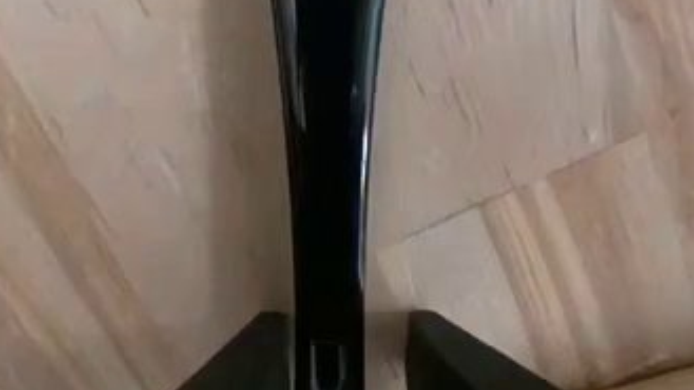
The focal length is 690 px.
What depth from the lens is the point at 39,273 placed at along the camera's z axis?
0.298 feet

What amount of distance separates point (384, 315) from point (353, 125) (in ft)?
0.093

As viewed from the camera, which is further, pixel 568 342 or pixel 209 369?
pixel 568 342

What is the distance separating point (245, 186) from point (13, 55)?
0.110 ft

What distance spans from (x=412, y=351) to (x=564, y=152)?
0.034m

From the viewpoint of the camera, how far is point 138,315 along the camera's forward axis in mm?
95

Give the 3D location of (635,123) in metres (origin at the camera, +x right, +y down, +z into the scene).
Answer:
(0.038, -0.009, 0.094)

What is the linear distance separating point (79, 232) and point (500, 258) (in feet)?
0.192

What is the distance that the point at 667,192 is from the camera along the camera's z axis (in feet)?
0.319

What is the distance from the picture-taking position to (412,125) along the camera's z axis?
9.0 centimetres

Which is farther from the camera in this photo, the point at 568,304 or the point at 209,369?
the point at 568,304

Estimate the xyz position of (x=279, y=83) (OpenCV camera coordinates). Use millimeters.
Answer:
(-9, -14, 87)

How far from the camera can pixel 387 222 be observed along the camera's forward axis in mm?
94

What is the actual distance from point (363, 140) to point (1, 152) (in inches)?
1.86

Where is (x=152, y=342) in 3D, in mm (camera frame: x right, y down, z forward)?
(-28, 21, 96)

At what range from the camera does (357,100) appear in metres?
0.086

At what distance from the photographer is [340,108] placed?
0.282 ft

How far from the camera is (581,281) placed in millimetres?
100

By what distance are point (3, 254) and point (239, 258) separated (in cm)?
3.3

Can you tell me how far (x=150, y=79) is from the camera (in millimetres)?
85
